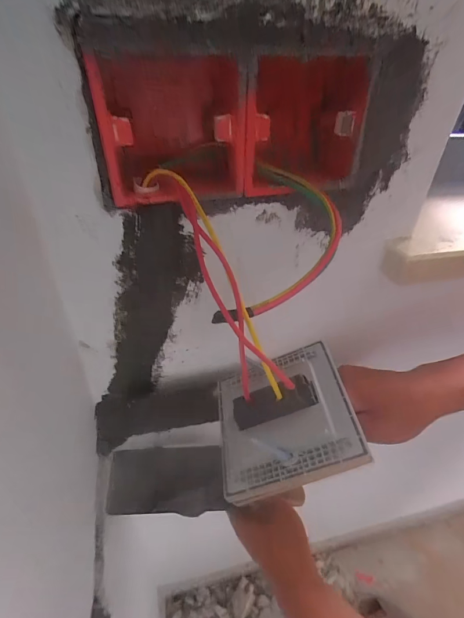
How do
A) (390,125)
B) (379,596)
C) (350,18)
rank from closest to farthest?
(350,18) → (390,125) → (379,596)

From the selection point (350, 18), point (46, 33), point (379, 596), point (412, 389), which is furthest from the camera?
point (379, 596)

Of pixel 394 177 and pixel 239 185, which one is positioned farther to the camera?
pixel 394 177

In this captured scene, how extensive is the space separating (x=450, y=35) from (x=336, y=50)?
0.243 feet

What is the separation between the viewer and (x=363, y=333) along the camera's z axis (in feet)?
1.214

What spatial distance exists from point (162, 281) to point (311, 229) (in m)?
0.126

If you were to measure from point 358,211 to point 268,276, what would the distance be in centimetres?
8.8

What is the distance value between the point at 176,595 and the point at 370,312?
2.785 ft

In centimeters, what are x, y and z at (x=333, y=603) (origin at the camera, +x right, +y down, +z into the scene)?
(8.8, 25.6, 28.7)

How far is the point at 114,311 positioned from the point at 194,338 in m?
0.076

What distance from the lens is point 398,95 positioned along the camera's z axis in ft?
0.718

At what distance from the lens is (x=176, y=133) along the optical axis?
241 millimetres

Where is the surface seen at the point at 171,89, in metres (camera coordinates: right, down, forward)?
(-0.038, -0.138, 0.208)

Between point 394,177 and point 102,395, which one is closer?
point 394,177

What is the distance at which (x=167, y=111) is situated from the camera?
0.738 ft

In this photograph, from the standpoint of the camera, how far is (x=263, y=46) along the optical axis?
0.186 meters

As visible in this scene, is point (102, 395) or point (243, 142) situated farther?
point (102, 395)

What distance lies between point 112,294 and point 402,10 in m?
0.257

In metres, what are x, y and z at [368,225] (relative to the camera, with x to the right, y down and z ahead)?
(0.114, -0.070, 0.277)

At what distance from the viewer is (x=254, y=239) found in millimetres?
260

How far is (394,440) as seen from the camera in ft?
0.980

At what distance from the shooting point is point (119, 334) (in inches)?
11.06

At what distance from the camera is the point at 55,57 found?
6.48 inches
